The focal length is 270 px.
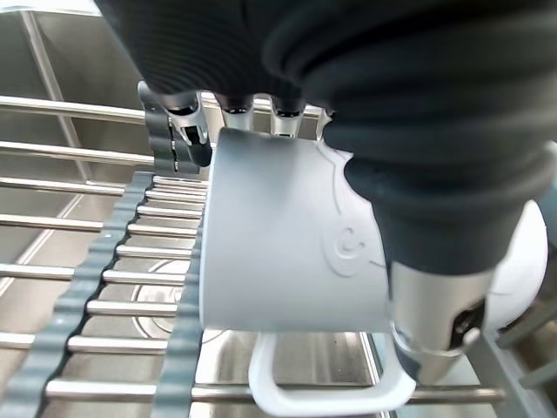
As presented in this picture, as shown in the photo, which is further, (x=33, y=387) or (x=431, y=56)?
(x=33, y=387)

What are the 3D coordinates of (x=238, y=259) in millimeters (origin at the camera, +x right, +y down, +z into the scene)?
(-16, 13, 97)

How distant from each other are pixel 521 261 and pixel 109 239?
0.20 m

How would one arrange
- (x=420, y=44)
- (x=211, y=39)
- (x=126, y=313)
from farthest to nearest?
(x=126, y=313), (x=211, y=39), (x=420, y=44)

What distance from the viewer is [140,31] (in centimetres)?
6.4

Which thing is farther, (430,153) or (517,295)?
(517,295)

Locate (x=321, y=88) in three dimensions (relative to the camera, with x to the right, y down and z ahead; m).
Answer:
(0.007, -0.028, 0.056)

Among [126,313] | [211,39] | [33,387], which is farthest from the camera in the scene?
[126,313]

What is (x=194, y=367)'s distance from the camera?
0.11 meters

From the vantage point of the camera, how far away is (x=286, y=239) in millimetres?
99

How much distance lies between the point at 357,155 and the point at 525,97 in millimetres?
27

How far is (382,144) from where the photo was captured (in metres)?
0.05

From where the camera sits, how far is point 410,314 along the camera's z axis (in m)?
0.07

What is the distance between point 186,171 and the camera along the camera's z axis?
197 millimetres

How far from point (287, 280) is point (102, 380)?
0.08 meters

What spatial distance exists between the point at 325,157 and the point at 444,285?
70 mm

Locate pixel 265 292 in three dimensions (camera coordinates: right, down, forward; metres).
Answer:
(-0.007, 0.025, 0.100)

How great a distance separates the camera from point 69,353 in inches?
4.41

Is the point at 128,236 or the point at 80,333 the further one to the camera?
the point at 128,236

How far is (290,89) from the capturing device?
0.285 feet

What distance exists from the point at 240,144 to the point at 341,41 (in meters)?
0.07

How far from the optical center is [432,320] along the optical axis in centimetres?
6.3
